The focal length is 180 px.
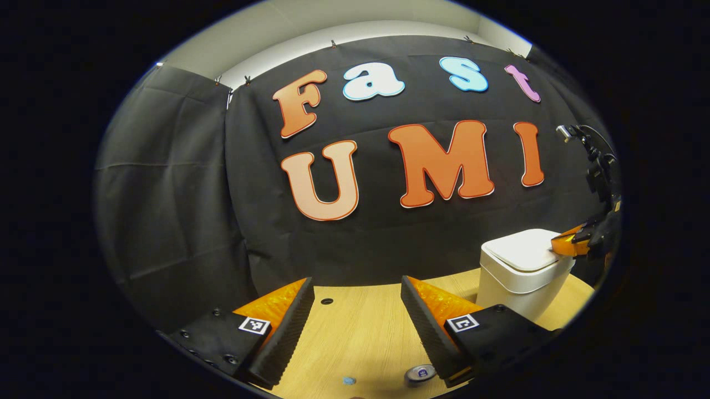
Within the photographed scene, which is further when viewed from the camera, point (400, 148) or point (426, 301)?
point (400, 148)

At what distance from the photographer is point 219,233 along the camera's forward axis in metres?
0.571

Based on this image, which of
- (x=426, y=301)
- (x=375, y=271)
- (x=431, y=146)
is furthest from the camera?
(x=375, y=271)

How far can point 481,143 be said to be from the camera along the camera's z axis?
0.454 metres

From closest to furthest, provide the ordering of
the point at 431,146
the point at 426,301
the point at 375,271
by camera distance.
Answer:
the point at 426,301 → the point at 431,146 → the point at 375,271

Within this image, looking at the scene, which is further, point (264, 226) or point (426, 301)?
point (264, 226)

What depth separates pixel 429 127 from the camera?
486 mm

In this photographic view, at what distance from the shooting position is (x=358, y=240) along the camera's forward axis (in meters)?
0.607

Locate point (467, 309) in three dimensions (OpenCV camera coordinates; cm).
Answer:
(7.0, 7.5, 7.4)

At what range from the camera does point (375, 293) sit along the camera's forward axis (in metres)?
0.580

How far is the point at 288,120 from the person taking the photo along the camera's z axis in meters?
0.589

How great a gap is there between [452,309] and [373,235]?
20.27 inches

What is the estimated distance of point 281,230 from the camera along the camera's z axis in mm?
668

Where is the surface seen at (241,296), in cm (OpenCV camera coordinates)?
(-49.9, 47.3, 56.2)

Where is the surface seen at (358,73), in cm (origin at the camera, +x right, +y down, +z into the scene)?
(1.4, -55.1, 50.0)

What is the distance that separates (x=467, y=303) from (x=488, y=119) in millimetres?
678

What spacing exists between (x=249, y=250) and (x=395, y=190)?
0.682 meters

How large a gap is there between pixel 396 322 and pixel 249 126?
101.8 cm

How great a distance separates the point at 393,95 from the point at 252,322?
0.677 meters

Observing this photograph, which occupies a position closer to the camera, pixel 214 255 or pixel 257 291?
pixel 214 255

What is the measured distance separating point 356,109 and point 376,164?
0.231m

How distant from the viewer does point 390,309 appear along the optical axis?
0.466 m

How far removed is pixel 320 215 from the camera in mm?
617
